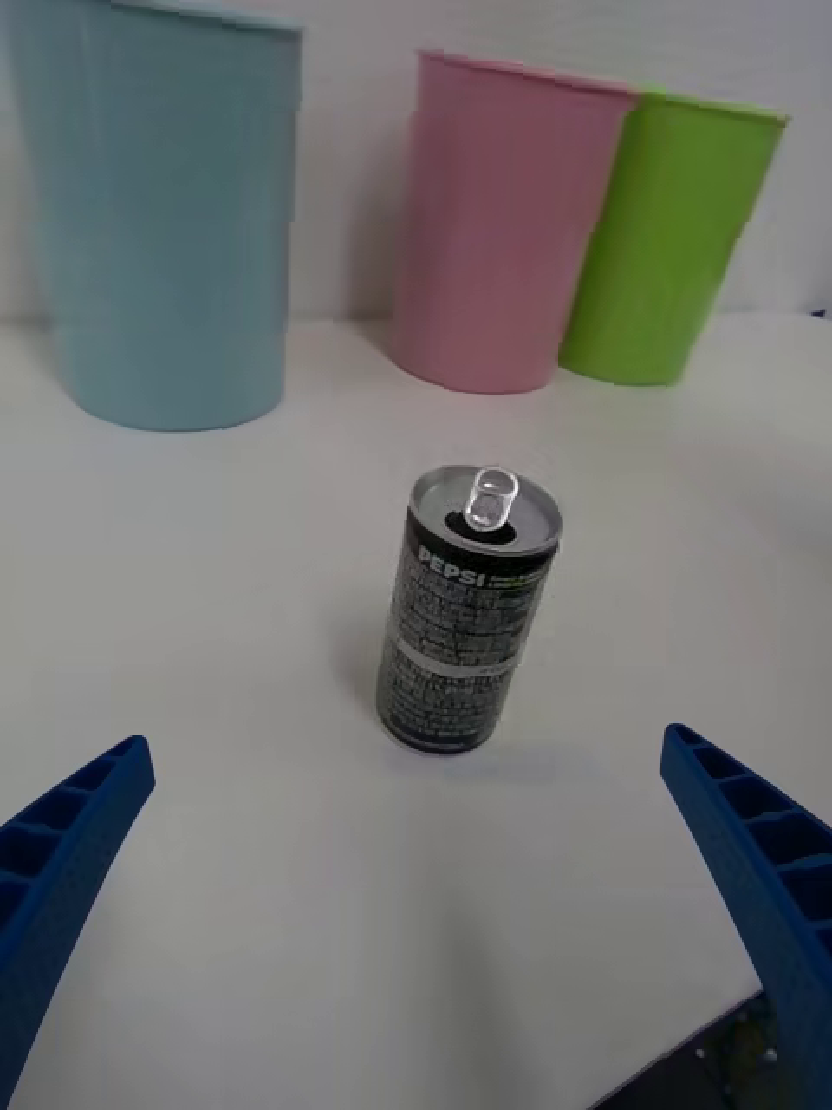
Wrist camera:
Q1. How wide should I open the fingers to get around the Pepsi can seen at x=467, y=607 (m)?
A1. about 0.050 metres

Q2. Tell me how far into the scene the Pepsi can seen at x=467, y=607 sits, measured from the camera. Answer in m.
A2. about 0.224 metres

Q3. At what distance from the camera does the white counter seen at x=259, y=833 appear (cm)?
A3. about 23.0 centimetres

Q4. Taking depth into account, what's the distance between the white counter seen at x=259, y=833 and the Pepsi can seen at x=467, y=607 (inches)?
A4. about 4.1 inches

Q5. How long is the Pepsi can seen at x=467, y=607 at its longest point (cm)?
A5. about 11.2 centimetres

